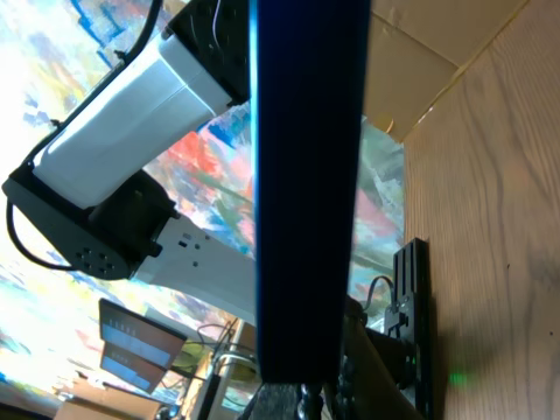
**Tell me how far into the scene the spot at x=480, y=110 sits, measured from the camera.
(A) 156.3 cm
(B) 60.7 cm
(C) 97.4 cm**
(B)

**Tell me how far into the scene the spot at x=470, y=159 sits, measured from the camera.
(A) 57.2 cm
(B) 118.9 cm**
(A)

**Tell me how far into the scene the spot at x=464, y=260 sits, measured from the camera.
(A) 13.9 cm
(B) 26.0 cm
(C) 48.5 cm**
(C)

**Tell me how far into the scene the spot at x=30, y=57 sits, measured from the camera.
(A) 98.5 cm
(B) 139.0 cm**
(A)

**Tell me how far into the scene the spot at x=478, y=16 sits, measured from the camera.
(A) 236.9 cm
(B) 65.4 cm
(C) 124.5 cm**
(B)

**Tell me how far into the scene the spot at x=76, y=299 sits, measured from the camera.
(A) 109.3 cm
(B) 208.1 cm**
(B)

